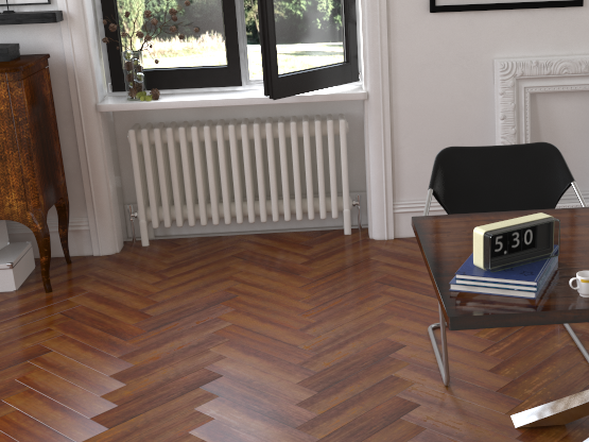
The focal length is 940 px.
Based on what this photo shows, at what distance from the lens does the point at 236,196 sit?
5.82m

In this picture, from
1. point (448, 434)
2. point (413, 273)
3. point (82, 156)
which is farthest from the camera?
point (82, 156)

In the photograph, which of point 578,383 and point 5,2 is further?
point 5,2

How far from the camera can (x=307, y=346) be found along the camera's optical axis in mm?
4301

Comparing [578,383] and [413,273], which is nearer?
[578,383]

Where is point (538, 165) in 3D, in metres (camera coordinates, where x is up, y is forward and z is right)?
(0.25, 4.12, 1.08)

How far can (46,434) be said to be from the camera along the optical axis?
12.2 ft

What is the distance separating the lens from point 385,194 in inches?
222

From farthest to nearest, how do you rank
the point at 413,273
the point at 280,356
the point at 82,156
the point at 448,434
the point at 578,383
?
the point at 82,156 > the point at 413,273 > the point at 280,356 > the point at 578,383 > the point at 448,434

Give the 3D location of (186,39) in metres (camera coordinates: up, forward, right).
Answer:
(1.07, 5.72, -0.63)

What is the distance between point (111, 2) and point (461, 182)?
258 centimetres

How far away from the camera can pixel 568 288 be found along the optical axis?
2762 millimetres

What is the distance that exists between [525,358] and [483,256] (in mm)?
1409

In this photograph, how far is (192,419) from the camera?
3.73m

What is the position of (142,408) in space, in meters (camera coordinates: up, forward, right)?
(-0.76, 3.85, -0.61)

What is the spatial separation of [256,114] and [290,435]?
2.82 metres

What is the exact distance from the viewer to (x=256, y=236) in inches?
235

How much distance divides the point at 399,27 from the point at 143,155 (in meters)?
1.77

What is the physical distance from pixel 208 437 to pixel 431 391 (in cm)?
92

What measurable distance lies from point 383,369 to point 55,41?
2.77 m

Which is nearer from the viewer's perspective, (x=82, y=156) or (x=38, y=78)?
(x=38, y=78)

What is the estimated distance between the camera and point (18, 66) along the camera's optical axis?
4902 millimetres

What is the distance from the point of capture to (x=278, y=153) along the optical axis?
19.7 feet
